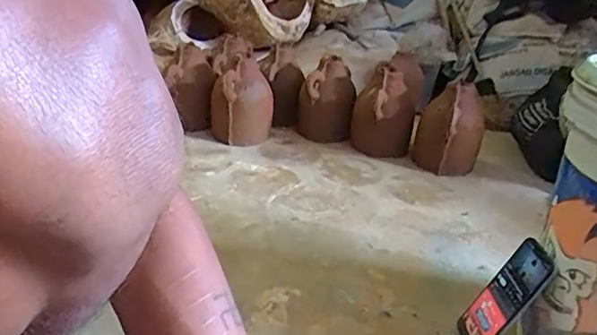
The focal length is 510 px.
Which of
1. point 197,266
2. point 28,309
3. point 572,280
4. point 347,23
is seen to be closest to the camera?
point 28,309

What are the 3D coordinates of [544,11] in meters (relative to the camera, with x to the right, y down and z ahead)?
(0.714, -0.454, 1.491)

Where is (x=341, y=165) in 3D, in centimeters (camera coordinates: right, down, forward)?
(9.4, -0.5, 113.0)

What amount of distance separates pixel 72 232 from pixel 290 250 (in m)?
0.669

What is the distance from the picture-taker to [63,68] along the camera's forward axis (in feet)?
0.511

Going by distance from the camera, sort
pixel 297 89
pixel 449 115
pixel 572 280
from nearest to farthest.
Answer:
pixel 572 280 < pixel 449 115 < pixel 297 89

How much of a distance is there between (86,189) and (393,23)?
1.655m

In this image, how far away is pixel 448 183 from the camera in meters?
1.084

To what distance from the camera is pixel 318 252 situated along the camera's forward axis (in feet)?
2.738

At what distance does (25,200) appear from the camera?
6.24 inches

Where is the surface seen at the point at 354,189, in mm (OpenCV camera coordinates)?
(114, 45, 1044)

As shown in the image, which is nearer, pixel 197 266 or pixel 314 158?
pixel 197 266

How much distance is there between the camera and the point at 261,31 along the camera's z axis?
1594 millimetres

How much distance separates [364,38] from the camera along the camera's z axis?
1.689m

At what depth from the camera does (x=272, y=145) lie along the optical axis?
1218mm

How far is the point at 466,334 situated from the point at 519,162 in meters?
0.639

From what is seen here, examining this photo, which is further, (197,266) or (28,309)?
(197,266)

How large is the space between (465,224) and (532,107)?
0.390m

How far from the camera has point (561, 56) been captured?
4.570 ft

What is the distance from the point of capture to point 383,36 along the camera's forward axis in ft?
5.596

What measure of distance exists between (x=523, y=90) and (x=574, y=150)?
3.042 ft

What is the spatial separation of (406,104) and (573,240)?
70.9 cm

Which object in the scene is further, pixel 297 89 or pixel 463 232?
pixel 297 89
